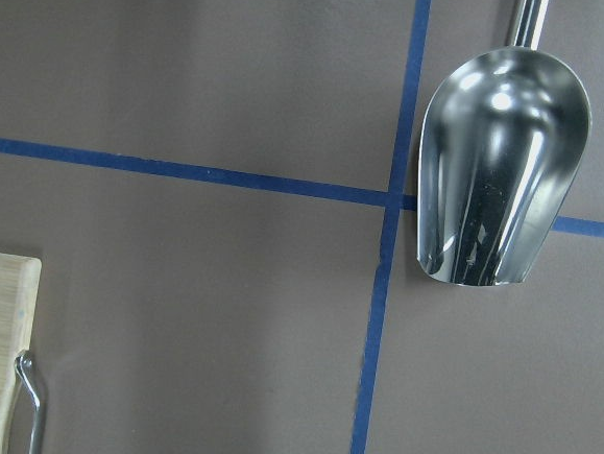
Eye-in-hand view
Query: how about the spot at pixel <534, 207>, is it farther than 9 inches from the camera
Answer in JSON.
Result: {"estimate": true}
Query: Report the depth value at the spot at pixel <111, 233>. (in inches) Round it. Answer in JSON.
Result: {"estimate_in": 13}
Query: Range to the steel scoop at <502, 169>? (in inches) Round it. Answer in JSON.
Result: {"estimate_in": 12}
Query: What's the range from the camera to the spot at pixel <265, 407>? (in inches) Round it. Answer in JSON.
Result: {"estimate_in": 13}
Query: how far away is the spot at pixel <187, 68> from the camera in this shot
(in inches) Round it. Answer in JSON.
Result: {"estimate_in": 13}
Query: I want to know how far the spot at pixel <265, 64> is from the camera. (in inches) Round it. Answer in JSON.
Result: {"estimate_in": 13}
Query: How far off is the spot at pixel <361, 285> from whoever took this picture? (in inches) Round it. Answer in JSON.
Result: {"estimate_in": 13}
